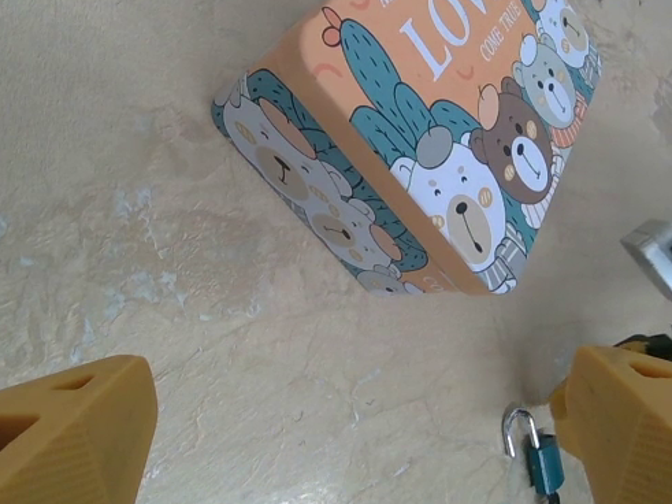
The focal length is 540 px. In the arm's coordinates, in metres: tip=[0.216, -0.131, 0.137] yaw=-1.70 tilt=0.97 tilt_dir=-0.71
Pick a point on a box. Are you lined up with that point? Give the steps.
Box: pixel (414, 117)
Spot straight below the gripper: (134, 356)
Error right in the image ≈ 0.065 m
Error up in the image ≈ 0.084 m
Image right, in the arm's axes = (cos(yaw), sin(yaw)) = (cos(-1.70), sin(-1.70)) = (-0.129, -0.992)
Image up, in the arm's axes = (-sin(yaw), cos(yaw)) = (0.992, -0.129)
Move = error right × image right + error up × image up = 0.065 × (-0.129, -0.992) + 0.084 × (0.992, -0.129) = (0.075, -0.075) m
New position = tip + move = (0.216, -0.131) + (0.075, -0.075) = (0.291, -0.206) m
Length of the move = √(0.075² + (-0.075)²) = 0.106 m
Lined up (within 0.02 m)? 0.106 ≥ 0.02, so no
